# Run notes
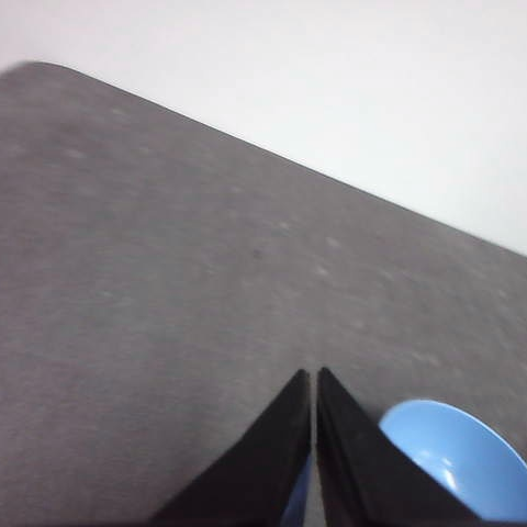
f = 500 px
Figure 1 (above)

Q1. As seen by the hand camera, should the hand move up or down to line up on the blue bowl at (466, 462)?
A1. down

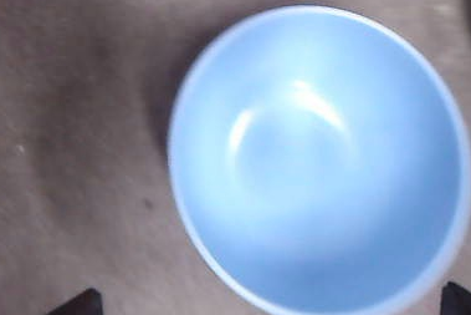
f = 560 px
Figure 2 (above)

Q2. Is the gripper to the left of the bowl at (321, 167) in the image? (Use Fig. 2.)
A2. yep

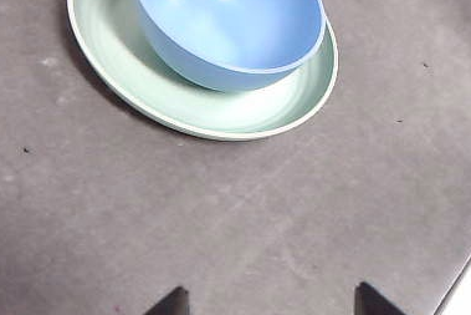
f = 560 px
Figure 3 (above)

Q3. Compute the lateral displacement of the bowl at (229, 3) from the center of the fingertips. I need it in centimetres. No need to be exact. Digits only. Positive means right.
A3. -4

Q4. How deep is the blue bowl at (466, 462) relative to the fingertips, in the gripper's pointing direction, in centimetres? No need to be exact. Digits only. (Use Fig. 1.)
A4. 20

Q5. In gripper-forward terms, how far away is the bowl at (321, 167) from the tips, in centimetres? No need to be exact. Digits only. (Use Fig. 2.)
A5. 17

